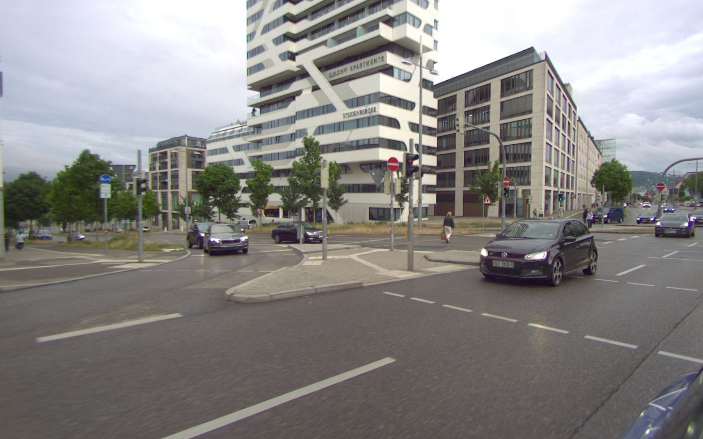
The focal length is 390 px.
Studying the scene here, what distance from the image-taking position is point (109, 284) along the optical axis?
332 inches

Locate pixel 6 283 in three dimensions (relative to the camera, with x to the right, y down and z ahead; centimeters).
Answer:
(-724, 129, 813)

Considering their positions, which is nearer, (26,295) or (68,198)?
(26,295)

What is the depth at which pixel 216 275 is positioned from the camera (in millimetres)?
9311

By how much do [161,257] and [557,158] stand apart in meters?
64.4

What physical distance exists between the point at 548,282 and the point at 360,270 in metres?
4.23

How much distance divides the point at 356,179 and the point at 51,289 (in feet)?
176

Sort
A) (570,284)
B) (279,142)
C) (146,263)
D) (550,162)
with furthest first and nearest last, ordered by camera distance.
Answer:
1. (279,142)
2. (550,162)
3. (146,263)
4. (570,284)

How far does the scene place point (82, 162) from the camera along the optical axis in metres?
34.9

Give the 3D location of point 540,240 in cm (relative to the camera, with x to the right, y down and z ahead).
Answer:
(411, 44, 847)

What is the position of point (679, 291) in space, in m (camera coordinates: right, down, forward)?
(6.39, 1.34, 7.60)

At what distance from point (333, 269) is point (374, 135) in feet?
151

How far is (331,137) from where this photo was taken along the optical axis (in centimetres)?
6015

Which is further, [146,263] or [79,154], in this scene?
[79,154]

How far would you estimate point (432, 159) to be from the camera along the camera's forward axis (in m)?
63.0

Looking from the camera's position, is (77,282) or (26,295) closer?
(26,295)

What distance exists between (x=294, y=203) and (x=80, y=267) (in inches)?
1877

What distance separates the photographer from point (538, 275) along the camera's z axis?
810 centimetres

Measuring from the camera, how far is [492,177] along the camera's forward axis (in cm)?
4554

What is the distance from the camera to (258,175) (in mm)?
43610

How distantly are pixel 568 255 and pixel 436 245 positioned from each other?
367 inches

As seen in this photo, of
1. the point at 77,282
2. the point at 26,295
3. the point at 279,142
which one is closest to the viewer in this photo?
the point at 26,295

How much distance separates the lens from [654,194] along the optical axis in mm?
34519
